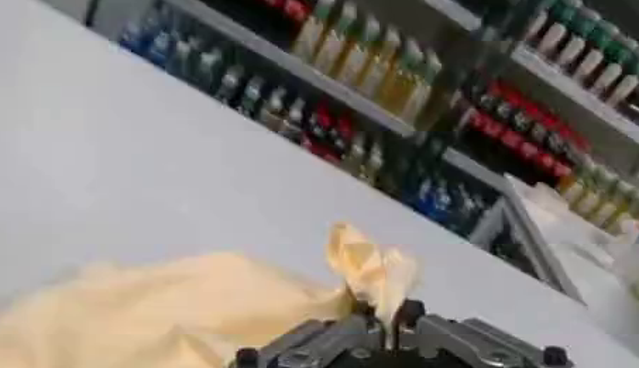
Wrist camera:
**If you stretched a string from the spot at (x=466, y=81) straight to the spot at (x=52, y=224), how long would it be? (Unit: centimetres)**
approx. 113.9 cm

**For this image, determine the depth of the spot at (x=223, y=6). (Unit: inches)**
approx. 52.1 in

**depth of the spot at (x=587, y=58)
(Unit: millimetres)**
approx. 1349 mm

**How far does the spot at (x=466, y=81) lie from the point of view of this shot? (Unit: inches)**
approx. 49.6 in

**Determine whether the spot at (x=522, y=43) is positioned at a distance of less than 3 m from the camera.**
yes

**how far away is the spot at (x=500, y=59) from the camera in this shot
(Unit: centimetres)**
approx. 122.1 cm

